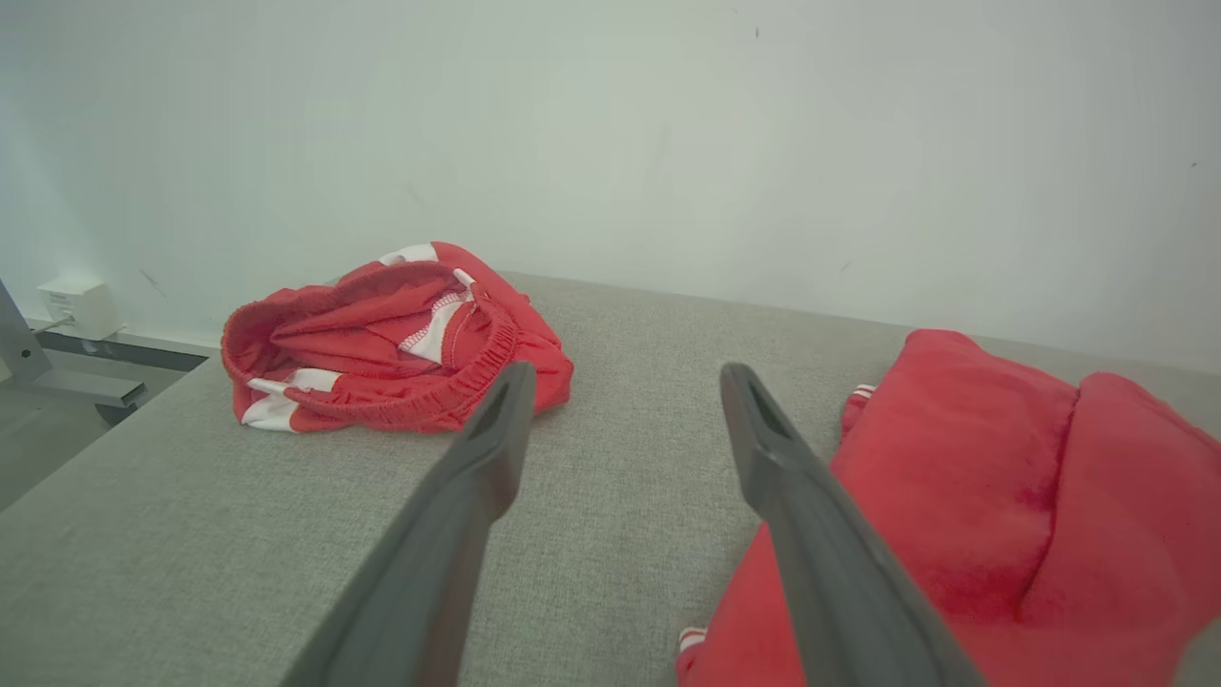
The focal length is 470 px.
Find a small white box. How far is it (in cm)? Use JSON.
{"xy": [95, 316], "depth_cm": 74.2}
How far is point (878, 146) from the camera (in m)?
0.549
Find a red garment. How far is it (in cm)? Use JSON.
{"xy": [379, 351], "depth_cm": 28.4}
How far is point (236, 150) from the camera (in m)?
0.612
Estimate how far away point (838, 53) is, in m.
0.508
